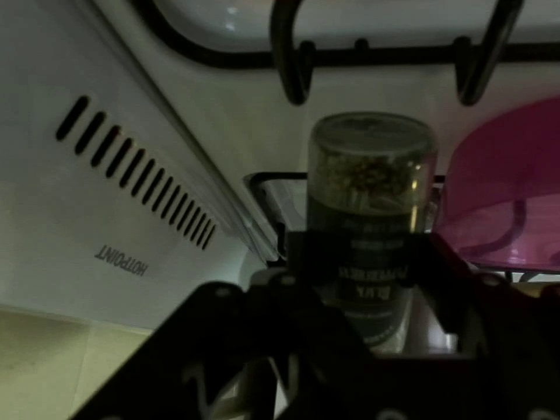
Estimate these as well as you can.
### How far is the bowl located at [548, 181] to the jar located at [370, 168]?
7.2 centimetres.

### The jar located at [370, 168] and pixel [537, 150]: which is further from the camera?
Pixel [537, 150].

### Which sits closer to the camera, pixel [534, 261] or the bowl located at [548, 181], in this frame?
The bowl located at [548, 181].

